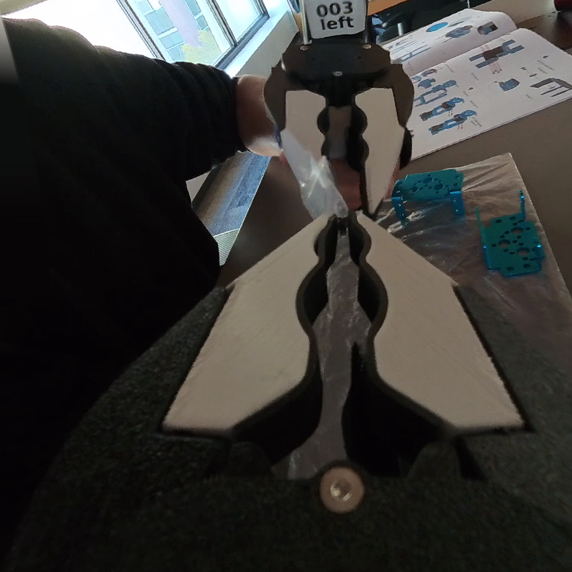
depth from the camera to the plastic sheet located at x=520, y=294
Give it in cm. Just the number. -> 21.4
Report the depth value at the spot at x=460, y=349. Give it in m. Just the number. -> 0.074
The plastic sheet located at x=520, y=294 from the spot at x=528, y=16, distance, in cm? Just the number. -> 50.5
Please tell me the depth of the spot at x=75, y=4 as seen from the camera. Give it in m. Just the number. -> 2.147
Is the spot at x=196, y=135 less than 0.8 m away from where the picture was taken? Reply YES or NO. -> YES
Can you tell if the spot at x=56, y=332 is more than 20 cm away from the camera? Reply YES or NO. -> YES
